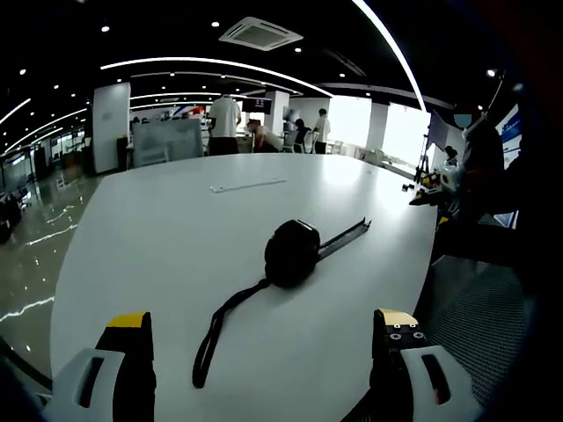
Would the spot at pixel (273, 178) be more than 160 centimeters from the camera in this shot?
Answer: no
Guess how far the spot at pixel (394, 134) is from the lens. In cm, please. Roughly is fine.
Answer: about 421 centimeters
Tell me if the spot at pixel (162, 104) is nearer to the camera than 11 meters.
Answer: yes
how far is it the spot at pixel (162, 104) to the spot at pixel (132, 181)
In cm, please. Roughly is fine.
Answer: about 674 centimeters
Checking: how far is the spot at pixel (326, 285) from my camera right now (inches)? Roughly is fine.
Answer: about 10 inches
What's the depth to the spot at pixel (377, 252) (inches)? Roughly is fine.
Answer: about 14 inches
